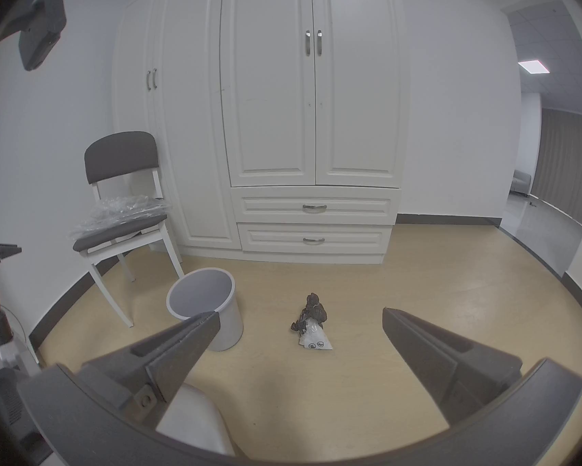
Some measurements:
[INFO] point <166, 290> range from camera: 80.3 centimetres
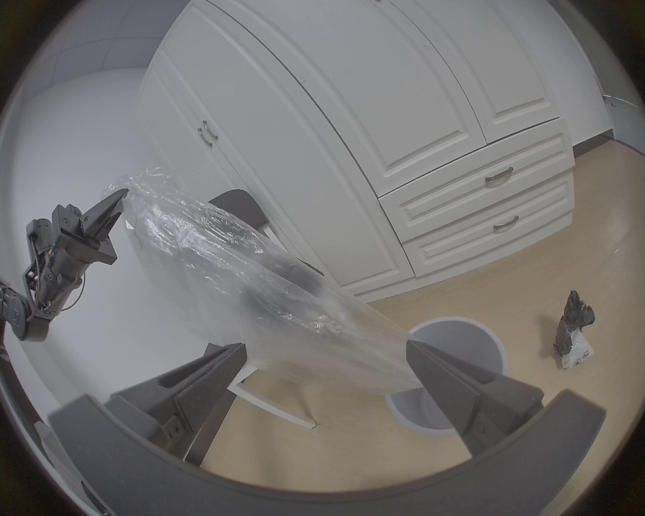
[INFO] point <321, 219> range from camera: 64.3 centimetres
